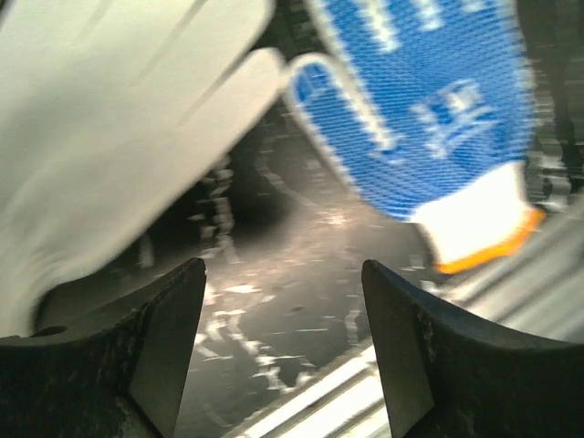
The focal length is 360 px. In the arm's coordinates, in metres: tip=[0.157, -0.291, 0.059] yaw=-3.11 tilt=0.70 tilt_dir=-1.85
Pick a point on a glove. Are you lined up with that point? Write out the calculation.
Glove: pixel (418, 109)
Where the gripper would land if lowered straight down: (261, 237)
Gap right in the image ≈ 0.086 m
Gap up in the image ≈ 0.069 m
Image right, in the arm's axes = (cos(yaw), sin(yaw)) = (cos(-3.11), sin(-3.11)) = (-1.000, -0.032)
Image up, in the arm's axes = (-sin(yaw), cos(yaw)) = (0.032, -1.000)
Move = gap right * image right + gap up * image up = 0.086 * (-1.000, -0.032) + 0.069 * (0.032, -1.000) = (-0.084, -0.072) m
Target = tip + move = (0.157, -0.291) + (-0.084, -0.072) = (0.073, -0.363) m
Length of the move = sqrt((-0.084)^2 + (-0.072)^2) = 0.111 m
Lined up (within 0.02 m)? 0.111 >= 0.02, so no
